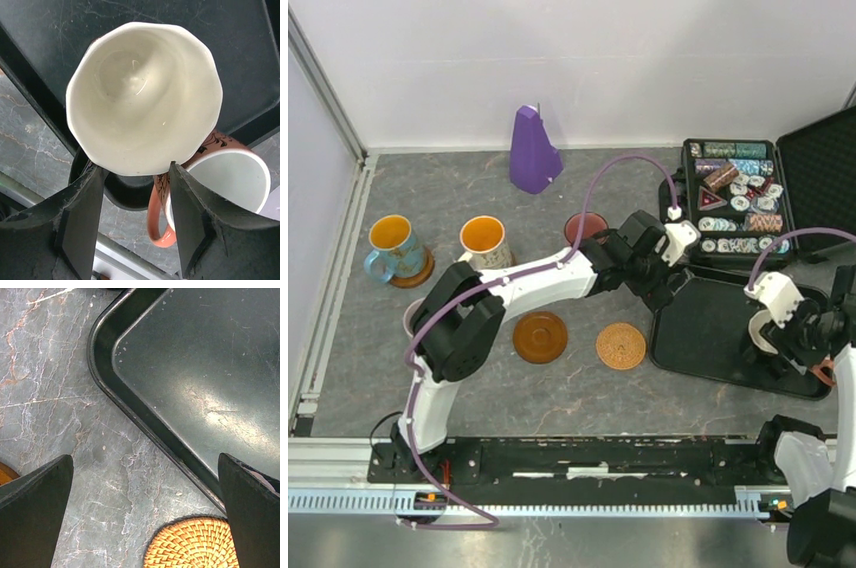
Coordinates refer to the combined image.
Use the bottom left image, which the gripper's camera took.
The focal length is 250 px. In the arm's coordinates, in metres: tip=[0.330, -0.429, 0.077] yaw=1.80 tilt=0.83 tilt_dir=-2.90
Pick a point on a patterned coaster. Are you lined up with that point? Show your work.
Patterned coaster: pixel (193, 544)
Going straight down, the gripper lands at: (145, 447)
Error right in the image ≈ 0.041 m
Error up in the image ≈ -0.084 m
Image right, in the arm's axes = (cos(yaw), sin(yaw)) = (cos(1.80), sin(1.80)) = (-0.227, 0.974)
Image up, in the arm's axes = (-sin(yaw), cos(yaw)) = (-0.974, -0.227)
Move = error right × image right + error up × image up = 0.041 × (-0.227, 0.974) + (-0.084) × (-0.974, -0.227) = (0.073, 0.059) m
Goal = tip + move = (0.330, -0.429) + (0.073, 0.059) = (0.403, -0.370) m
Distance to move = √(0.073² + 0.059²) = 0.094 m
Lined up (within 0.02 m)? 0.094 ≥ 0.02, so no
